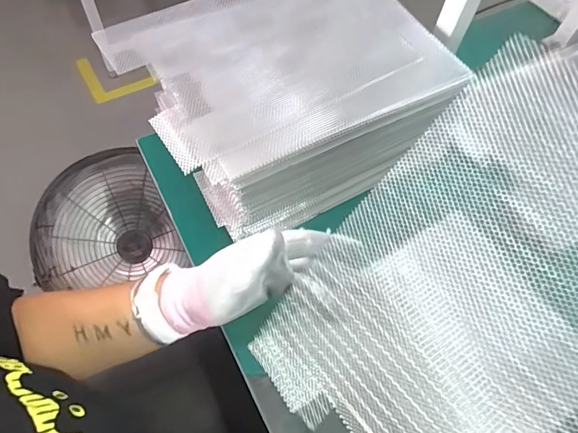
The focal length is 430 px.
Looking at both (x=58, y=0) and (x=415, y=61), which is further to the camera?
(x=58, y=0)

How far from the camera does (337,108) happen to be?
48.4cm

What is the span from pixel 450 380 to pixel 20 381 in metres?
0.432

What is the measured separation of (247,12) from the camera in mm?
571

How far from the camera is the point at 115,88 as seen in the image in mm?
1667

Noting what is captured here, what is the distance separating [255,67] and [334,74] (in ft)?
0.319

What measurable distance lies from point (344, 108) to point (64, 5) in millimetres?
1826

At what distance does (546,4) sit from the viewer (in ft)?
2.644

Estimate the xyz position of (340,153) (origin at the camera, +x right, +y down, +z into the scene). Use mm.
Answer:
(60, -74, 501)

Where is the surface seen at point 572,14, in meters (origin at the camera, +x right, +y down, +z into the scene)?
(0.489, -0.349, 0.747)

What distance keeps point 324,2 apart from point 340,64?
0.114 meters

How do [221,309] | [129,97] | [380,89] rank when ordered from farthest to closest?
[129,97], [380,89], [221,309]

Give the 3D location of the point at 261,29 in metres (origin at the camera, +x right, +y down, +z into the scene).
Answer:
(-0.036, -0.246, 0.557)

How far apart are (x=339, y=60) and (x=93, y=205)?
0.716m

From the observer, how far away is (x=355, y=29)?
550 mm

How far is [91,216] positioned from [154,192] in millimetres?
153

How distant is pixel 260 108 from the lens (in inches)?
19.09

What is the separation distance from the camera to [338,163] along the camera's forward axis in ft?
1.687

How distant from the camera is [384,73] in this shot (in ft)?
1.696

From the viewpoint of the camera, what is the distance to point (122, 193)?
1.010 metres

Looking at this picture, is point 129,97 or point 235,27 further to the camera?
point 129,97

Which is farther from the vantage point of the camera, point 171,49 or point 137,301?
point 171,49

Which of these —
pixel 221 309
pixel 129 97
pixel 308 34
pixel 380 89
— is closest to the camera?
pixel 221 309
